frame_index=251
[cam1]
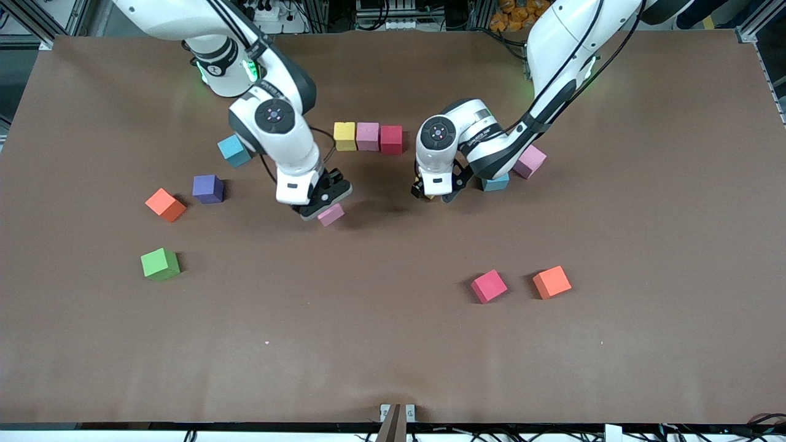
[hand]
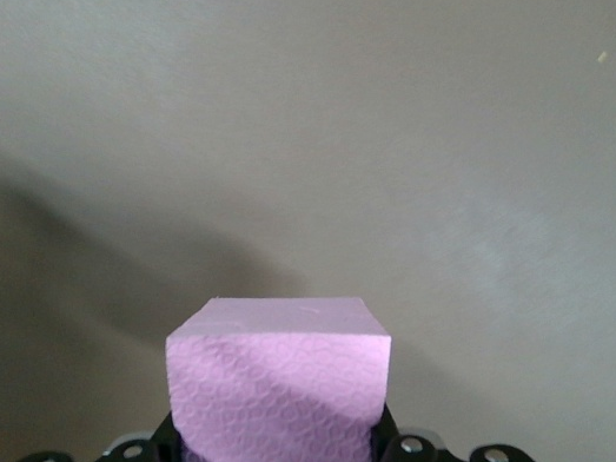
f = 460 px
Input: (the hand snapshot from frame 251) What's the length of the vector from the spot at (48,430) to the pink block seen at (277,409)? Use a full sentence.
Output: The actual distance between the spot at (48,430) and the pink block seen at (277,409) is close to 22.1 centimetres.
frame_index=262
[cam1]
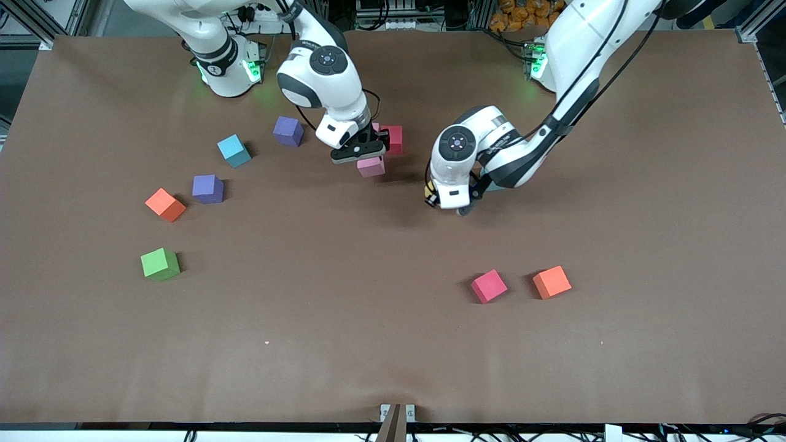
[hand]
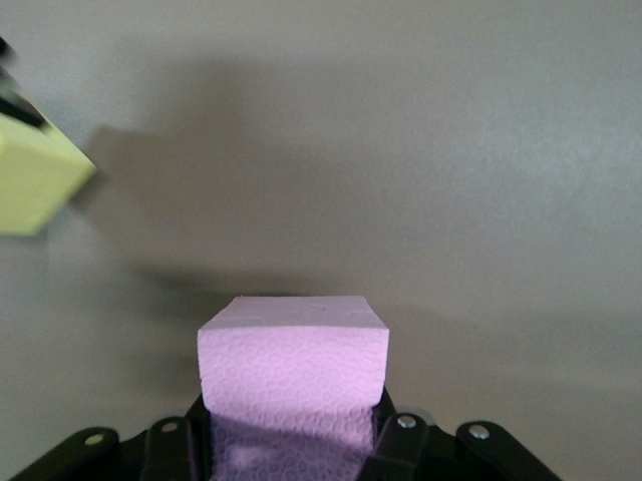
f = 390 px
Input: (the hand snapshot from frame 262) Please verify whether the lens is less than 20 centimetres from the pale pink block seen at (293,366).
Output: Yes.
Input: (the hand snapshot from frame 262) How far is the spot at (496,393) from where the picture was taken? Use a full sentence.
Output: In camera coordinates, the spot at (496,393) has a depth of 24.4 centimetres.
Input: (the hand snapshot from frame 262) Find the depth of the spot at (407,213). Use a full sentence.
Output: The distance between the camera and the spot at (407,213) comes out to 24.5 centimetres.
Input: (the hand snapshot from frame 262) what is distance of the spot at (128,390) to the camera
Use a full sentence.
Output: Relative to the camera, the spot at (128,390) sits at a depth of 27.9 centimetres.
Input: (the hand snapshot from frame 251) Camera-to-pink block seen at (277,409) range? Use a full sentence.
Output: In camera coordinates, the pink block seen at (277,409) has a depth of 12.3 centimetres.
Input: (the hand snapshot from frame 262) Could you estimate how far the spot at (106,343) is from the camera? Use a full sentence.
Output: The image puts the spot at (106,343) at a depth of 27.9 centimetres.
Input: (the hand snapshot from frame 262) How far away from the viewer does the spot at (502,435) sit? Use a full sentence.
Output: From the lens, the spot at (502,435) is about 10.4 centimetres away.
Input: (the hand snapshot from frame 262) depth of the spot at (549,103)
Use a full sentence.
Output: The camera sees the spot at (549,103) at a depth of 22.9 centimetres.
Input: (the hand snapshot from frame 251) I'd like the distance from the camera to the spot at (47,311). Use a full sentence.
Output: The spot at (47,311) appears at a camera distance of 27.4 centimetres.
